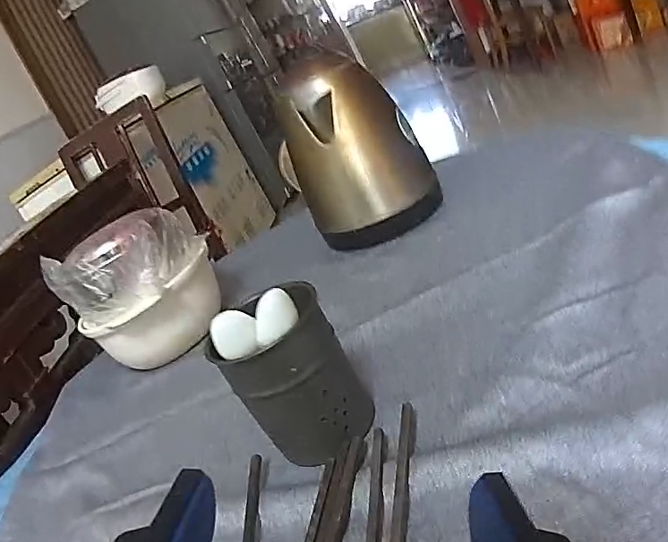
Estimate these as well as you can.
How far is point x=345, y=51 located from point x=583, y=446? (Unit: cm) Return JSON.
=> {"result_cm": 456.0}
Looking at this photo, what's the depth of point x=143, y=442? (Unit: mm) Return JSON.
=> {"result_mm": 470}
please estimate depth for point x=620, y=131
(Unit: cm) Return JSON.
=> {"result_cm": 210.5}
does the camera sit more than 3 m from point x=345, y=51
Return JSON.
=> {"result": true}
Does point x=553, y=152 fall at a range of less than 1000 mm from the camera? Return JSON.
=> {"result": true}
